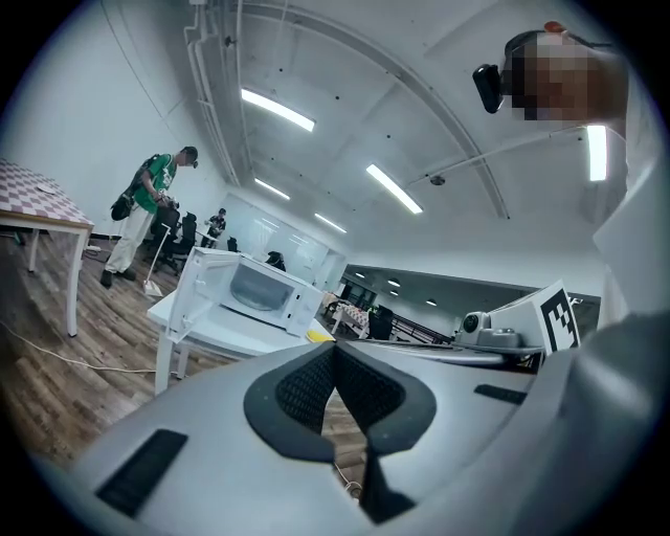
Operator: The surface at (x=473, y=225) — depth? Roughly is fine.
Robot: Approximately 2.6 metres
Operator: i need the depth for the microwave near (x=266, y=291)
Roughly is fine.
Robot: Approximately 0.9 metres
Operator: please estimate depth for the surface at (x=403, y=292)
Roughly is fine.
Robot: Approximately 5.8 metres
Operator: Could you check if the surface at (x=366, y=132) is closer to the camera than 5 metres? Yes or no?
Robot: Yes
